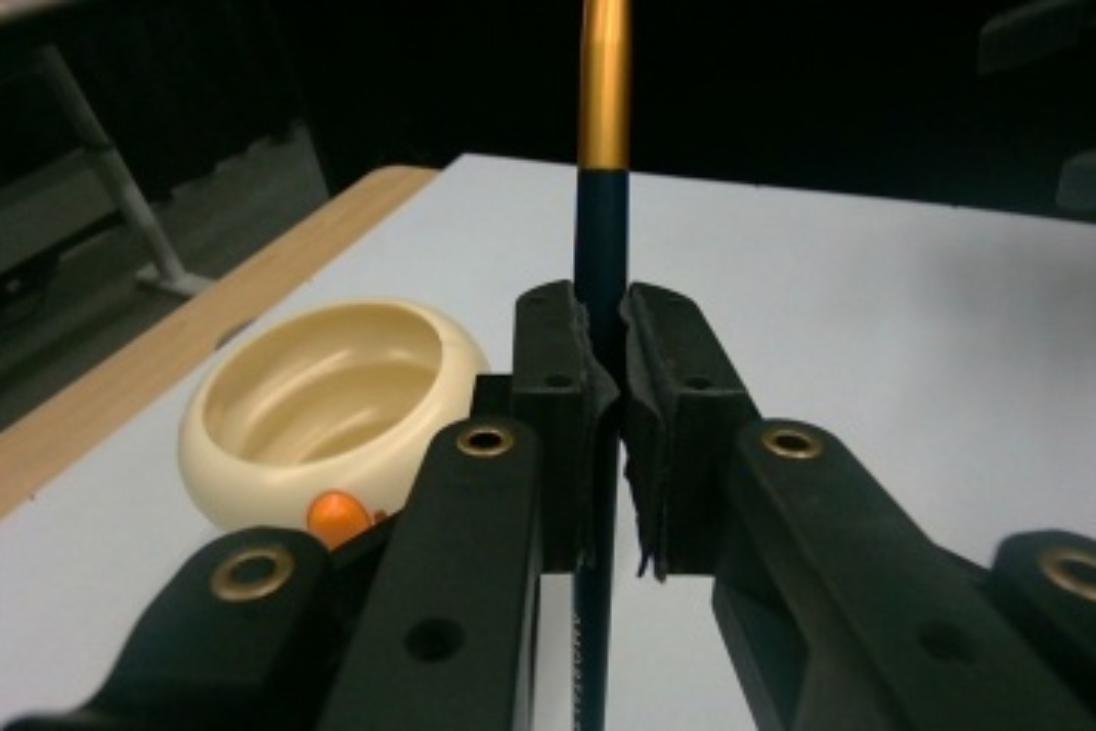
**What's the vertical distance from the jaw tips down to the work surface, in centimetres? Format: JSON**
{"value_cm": 15.8}

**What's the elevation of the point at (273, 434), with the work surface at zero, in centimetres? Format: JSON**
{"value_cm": 6.3}

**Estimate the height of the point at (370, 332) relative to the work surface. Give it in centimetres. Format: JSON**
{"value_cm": 8.7}

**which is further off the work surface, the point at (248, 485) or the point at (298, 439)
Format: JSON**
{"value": "point at (248, 485)"}

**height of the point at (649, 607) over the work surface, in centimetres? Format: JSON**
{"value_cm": 0.0}

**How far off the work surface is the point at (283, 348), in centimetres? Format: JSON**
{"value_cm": 9.1}

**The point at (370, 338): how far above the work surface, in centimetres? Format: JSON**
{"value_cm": 8.5}

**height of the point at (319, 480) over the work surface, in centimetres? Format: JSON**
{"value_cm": 9.7}

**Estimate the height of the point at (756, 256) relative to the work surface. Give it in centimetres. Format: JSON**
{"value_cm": 0.0}

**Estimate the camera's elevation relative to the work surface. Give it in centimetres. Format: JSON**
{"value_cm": 23.4}

